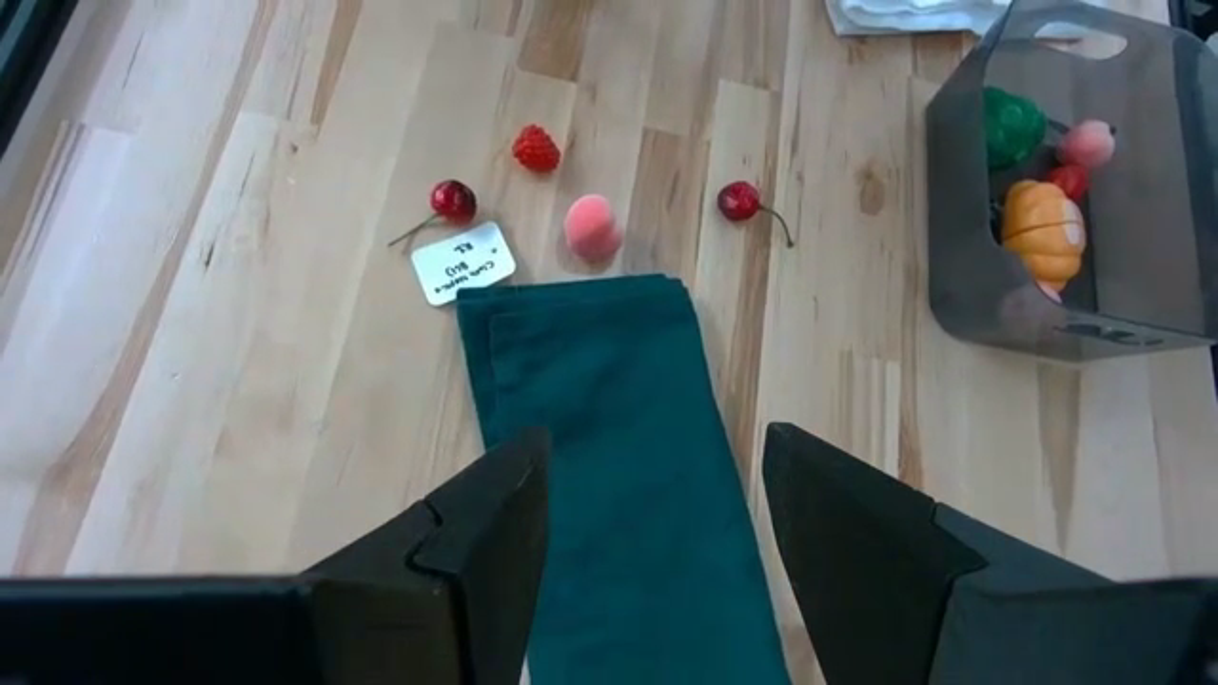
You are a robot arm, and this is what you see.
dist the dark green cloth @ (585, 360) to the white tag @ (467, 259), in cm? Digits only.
8.5

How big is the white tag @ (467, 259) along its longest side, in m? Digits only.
0.050

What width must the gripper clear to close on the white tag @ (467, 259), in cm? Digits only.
3.1

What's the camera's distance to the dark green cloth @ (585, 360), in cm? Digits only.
32.4

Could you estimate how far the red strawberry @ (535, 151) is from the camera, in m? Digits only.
0.344

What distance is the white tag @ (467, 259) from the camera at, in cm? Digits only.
33.5

